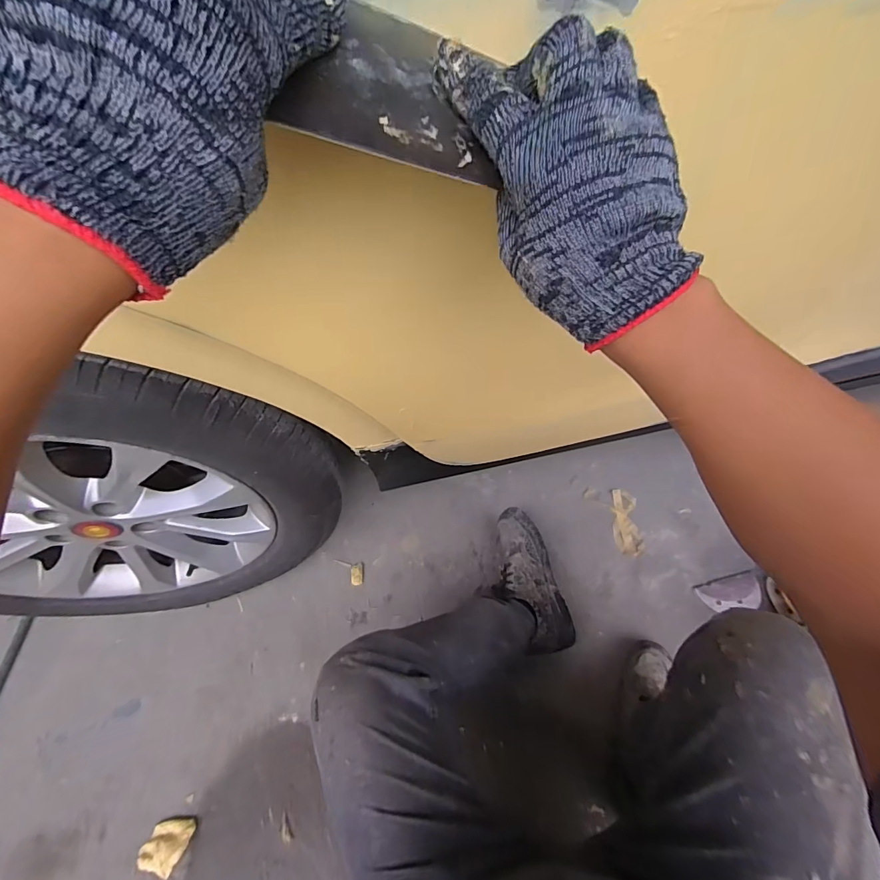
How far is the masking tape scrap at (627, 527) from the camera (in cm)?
94.7
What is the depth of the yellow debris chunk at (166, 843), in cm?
65.1
